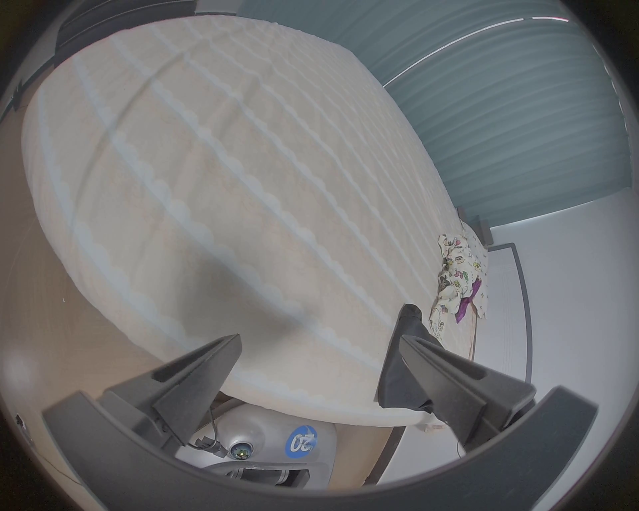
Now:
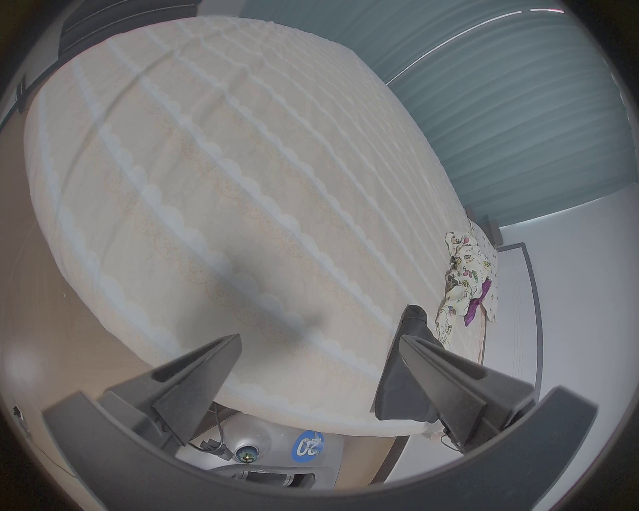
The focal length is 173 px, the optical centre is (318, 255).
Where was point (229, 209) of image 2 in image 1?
[254, 225]
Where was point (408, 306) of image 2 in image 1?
[405, 305]
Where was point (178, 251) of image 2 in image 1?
[211, 266]
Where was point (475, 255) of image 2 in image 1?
[466, 256]
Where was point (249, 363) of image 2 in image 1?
[277, 362]
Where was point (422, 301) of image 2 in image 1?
[418, 301]
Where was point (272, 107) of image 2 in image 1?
[284, 120]
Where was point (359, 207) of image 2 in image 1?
[363, 218]
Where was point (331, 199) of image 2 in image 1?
[340, 211]
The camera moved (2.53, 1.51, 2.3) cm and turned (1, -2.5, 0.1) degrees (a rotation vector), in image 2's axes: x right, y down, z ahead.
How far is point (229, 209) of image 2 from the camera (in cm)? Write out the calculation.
In image 1: (254, 225)
Lens distortion: too large to triangulate
Depth by eye: about 14.5 cm
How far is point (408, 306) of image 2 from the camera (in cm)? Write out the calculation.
In image 1: (405, 305)
Lens distortion: too large to triangulate
Depth by eye: about 28.0 cm
